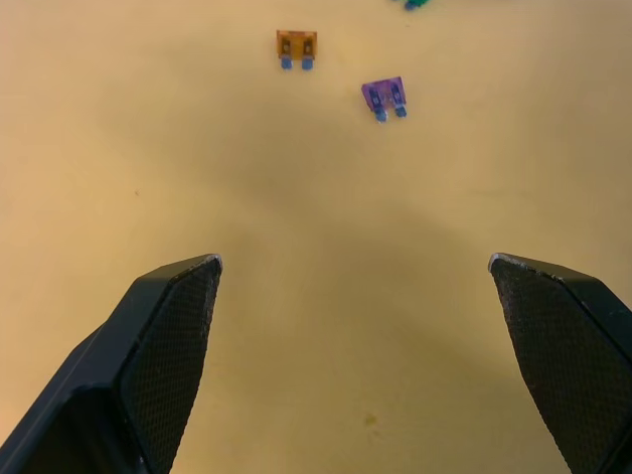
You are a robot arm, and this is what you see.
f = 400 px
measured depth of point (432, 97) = 18.1 cm.
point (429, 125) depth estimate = 17.7 cm.
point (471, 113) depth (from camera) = 17.9 cm.
